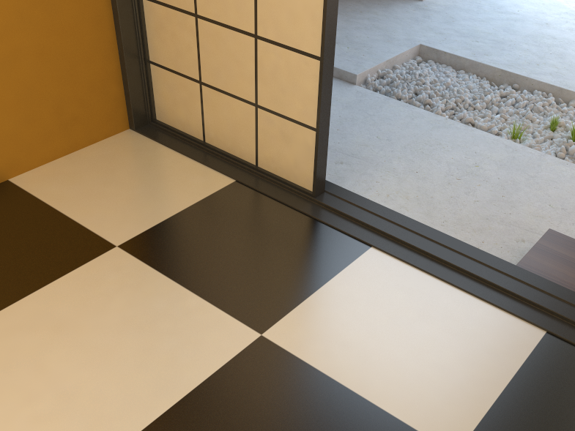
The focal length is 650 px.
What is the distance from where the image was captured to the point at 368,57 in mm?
4007

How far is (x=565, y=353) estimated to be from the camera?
188 centimetres

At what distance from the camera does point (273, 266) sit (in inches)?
86.4

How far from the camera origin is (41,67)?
2.55 meters

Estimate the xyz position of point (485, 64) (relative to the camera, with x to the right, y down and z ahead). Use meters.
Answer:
(1.20, -0.91, 4.00)

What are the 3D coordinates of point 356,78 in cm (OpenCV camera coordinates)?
(40, -77, 379)

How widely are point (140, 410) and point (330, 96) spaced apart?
1.26 m

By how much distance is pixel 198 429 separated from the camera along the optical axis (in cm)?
162

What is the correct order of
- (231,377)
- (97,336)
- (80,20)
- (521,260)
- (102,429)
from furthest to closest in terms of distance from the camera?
(80,20) → (521,260) → (97,336) → (231,377) → (102,429)

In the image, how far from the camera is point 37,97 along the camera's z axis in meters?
2.58

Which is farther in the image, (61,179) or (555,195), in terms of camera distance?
(555,195)

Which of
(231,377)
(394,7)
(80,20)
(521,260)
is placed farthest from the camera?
(394,7)

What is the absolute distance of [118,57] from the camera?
280cm

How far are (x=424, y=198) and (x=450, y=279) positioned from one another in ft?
2.43

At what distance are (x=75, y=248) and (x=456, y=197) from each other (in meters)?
1.60

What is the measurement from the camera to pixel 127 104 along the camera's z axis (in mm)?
2913

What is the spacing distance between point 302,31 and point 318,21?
82 millimetres

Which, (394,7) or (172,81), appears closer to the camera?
(172,81)

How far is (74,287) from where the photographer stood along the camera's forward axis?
6.82 feet

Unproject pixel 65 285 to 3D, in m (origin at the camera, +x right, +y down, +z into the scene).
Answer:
(-0.71, 0.22, 2.09)

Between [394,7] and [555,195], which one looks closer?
[555,195]

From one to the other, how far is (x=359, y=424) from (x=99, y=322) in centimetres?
84

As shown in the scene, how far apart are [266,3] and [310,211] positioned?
2.42 ft
